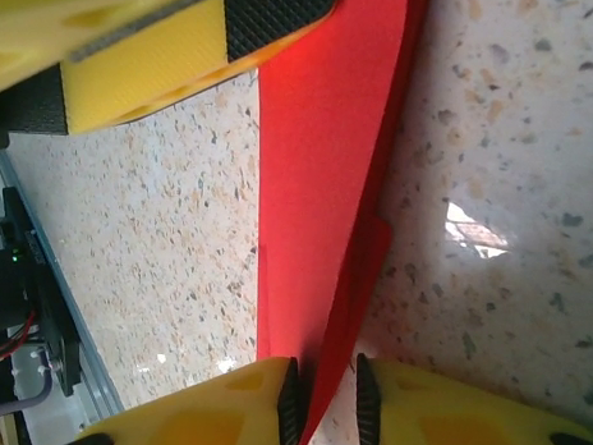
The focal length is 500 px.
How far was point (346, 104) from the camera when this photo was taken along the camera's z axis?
84 millimetres

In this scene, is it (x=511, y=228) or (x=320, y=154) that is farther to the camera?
(x=320, y=154)

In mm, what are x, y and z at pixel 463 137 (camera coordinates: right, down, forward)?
(25, -13, 73)

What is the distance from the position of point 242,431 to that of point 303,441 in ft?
0.14

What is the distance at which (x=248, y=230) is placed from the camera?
131 millimetres

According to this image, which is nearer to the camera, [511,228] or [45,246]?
[511,228]

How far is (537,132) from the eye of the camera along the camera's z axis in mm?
63

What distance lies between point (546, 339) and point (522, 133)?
0.03m

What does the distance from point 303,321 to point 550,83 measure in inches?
2.64

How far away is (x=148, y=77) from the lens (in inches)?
3.68

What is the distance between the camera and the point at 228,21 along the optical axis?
3.33 inches

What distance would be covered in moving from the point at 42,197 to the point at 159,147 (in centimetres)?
24.2

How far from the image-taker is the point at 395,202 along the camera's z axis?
3.42 inches

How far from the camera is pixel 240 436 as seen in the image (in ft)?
0.21

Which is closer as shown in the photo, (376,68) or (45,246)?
(376,68)

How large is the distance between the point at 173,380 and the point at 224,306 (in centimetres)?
7.1

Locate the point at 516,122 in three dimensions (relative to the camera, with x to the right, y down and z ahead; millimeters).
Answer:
(30, -14, 65)

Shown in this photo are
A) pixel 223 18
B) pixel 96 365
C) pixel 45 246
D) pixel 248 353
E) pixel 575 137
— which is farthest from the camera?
pixel 45 246

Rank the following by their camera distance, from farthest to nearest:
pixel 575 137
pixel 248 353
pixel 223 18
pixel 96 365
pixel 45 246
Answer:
pixel 45 246 > pixel 96 365 > pixel 248 353 > pixel 223 18 > pixel 575 137

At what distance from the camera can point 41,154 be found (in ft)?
1.12

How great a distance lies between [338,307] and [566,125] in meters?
0.05

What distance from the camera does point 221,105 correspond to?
0.426 feet

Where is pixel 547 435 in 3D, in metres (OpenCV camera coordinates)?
(0.031, 0.026, 0.062)
